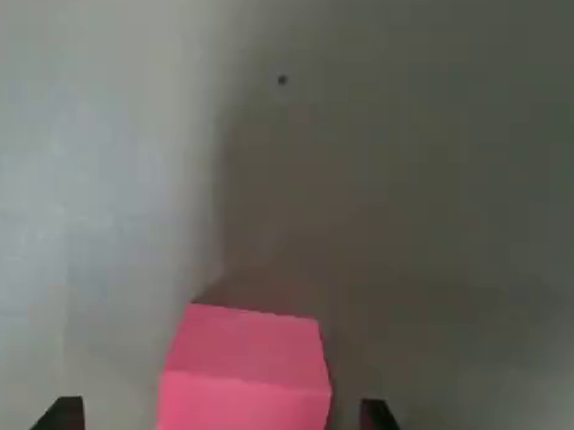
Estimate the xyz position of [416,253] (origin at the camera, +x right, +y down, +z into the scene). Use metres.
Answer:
(0.057, 0.017, 0.217)

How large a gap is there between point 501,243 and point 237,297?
0.12m

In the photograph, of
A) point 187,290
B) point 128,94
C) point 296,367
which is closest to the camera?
point 296,367

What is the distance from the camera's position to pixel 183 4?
19.2 centimetres

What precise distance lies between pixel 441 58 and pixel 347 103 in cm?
3.9

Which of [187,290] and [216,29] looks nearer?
[216,29]

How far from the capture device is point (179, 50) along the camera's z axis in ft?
0.64

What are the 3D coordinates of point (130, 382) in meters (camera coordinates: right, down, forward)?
(-0.077, 0.083, 0.230)

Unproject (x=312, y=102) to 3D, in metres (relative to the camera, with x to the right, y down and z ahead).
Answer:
(0.010, -0.045, 0.201)

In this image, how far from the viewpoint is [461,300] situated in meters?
0.22

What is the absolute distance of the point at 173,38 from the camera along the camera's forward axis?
0.638 feet

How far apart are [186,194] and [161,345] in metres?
0.07

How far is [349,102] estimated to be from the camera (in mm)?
202

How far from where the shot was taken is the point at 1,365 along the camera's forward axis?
22.6 centimetres

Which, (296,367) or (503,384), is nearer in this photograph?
(296,367)

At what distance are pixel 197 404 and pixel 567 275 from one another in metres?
0.17

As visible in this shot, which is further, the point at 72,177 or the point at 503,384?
the point at 503,384

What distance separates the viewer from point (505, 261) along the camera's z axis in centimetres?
21.9

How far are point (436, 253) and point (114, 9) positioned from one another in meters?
0.17

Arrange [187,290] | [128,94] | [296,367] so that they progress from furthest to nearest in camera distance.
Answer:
[187,290], [128,94], [296,367]

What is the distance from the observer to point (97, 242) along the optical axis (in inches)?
8.38

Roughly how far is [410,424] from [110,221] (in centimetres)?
17.3

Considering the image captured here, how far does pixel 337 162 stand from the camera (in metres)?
0.21
